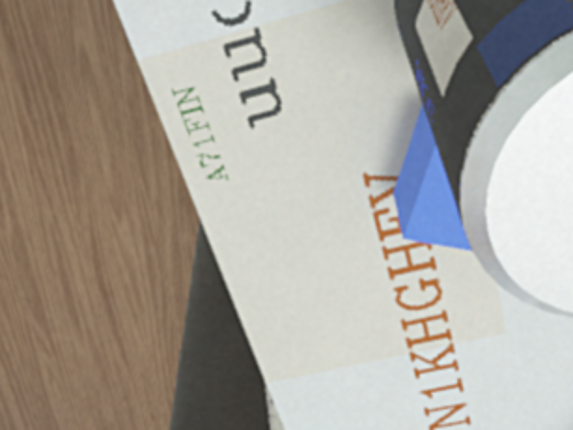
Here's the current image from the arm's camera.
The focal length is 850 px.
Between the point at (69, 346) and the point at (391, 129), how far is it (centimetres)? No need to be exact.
About 130 centimeters.

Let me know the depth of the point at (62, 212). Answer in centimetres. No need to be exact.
About 134 centimeters.

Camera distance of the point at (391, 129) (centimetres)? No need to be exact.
About 28 centimeters.

